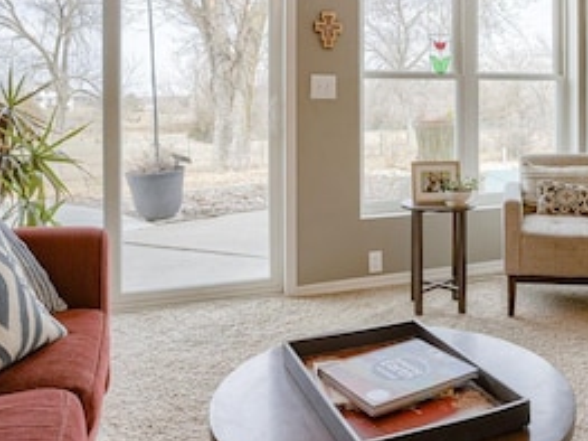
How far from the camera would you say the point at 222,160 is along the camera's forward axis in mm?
4011

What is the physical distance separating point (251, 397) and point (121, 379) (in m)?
1.55

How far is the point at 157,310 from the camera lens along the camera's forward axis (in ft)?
12.8

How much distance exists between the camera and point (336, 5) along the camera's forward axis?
3.89m

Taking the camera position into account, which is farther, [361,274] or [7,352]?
[361,274]

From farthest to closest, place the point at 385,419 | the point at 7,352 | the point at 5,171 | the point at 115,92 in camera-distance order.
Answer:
the point at 115,92 > the point at 5,171 > the point at 7,352 > the point at 385,419

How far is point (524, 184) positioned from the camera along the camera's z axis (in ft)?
12.6

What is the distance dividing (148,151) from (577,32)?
2.90 meters

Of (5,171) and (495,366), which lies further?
(5,171)

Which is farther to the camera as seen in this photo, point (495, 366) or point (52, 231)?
point (52, 231)

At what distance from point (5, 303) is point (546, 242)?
246 cm

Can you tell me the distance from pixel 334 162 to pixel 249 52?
80 cm

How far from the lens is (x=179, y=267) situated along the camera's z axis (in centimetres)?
406

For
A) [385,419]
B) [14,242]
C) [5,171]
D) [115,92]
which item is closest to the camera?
[385,419]

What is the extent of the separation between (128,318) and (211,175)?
88 cm

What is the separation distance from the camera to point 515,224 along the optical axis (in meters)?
3.39

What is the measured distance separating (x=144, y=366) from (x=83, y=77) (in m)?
1.59

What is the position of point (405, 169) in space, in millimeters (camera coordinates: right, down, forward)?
(728, -334, 4237)

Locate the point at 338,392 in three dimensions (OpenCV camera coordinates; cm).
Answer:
(11, 36, 149)

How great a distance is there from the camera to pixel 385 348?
1685 millimetres

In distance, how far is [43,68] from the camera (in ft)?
12.2

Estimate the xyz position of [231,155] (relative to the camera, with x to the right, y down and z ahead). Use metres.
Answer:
(-0.33, -0.39, 4.01)

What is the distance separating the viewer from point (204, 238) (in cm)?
409
